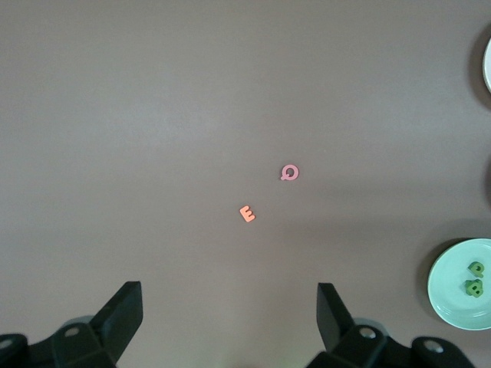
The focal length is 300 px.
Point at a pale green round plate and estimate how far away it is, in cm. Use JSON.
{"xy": [466, 312], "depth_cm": 63.6}
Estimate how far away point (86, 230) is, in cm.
65.7
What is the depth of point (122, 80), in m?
0.610
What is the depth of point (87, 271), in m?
0.670
